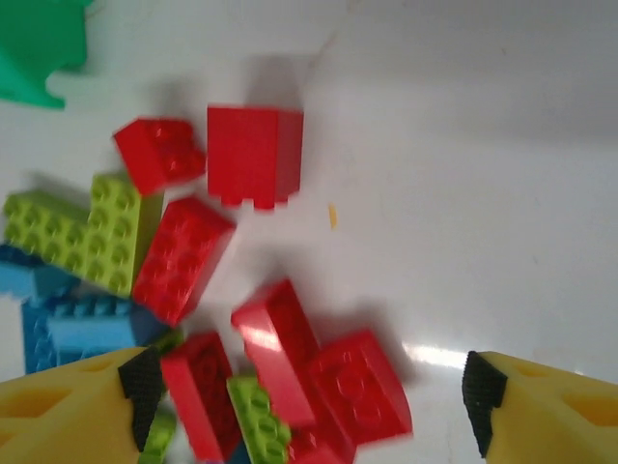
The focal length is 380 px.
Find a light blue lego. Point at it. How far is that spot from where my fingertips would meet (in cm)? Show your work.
Where the fingertips would meet: at (312, 367), depth ~ 9.4 cm
Light blue lego: at (26, 277), depth ~ 22.0 cm
Ahead = object depth - fingertip depth = 22.0 - 9.4 = 12.6 cm
Right of the fingertips ~ -16.6 cm
Down from the fingertips ~ -0.7 cm
Total distance = sqrt(ahead**2 + right**2 + down**2) = sqrt(12.6**2 + (-16.6)**2 + (-0.7)**2) = 20.9 cm
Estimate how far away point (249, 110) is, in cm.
14.9
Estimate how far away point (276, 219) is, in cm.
19.3
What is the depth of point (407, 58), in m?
0.155
